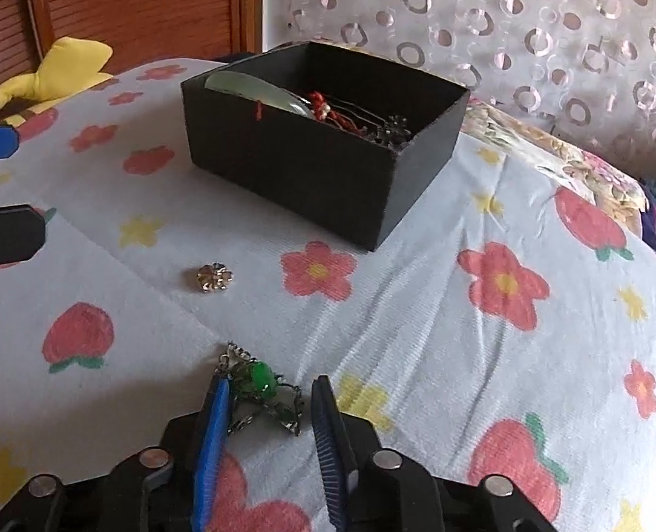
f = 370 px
For this image, is pixel (24, 379) less than 5 cm away from the camera?
no
For this image, is the black open box seen at (321, 143) less than 27 cm away from the camera?
yes
For this image, is pixel (294, 229) less than 40 cm away from the camera?
yes
